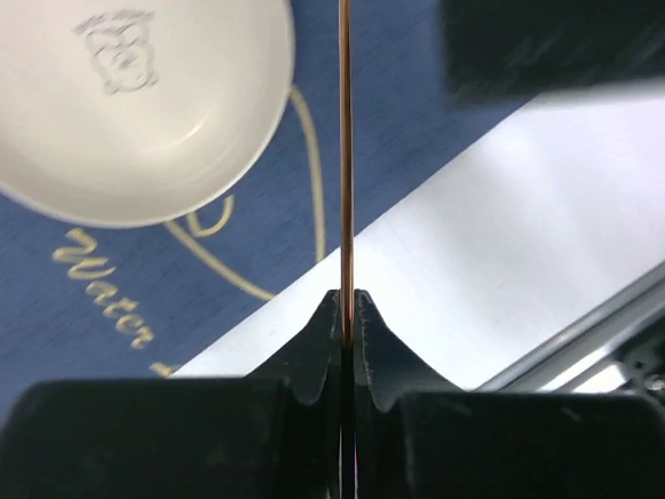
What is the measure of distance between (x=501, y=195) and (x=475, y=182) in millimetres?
21

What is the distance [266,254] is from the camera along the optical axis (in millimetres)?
292

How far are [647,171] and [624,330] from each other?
0.12 metres

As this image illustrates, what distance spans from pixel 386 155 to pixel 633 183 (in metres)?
0.18

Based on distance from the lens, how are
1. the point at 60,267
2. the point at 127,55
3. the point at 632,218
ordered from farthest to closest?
1. the point at 632,218
2. the point at 60,267
3. the point at 127,55

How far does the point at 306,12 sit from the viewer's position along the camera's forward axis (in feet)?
0.87

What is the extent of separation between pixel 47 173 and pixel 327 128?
0.545 feet

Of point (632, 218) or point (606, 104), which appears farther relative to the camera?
point (632, 218)

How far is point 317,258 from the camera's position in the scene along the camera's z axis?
296 mm

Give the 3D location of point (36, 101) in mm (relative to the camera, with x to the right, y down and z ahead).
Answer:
(-171, -86, 259)

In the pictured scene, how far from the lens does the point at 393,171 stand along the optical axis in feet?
0.94

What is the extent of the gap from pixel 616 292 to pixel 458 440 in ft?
1.18

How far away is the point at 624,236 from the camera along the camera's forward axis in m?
0.32

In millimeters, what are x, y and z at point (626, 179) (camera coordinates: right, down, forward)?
(209, -50, 308)

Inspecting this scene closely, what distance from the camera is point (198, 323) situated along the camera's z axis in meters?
0.30

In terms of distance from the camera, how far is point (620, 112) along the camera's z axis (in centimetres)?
29.7

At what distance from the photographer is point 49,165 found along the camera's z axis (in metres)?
0.26

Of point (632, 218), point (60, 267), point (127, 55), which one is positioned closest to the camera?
point (127, 55)

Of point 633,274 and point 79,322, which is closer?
point 79,322

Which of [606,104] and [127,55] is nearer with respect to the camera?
[127,55]

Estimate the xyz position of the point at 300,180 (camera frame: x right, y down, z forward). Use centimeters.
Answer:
(-2.0, -4.4, 28.5)

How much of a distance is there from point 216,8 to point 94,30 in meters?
0.07

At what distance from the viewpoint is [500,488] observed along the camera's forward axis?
29 millimetres
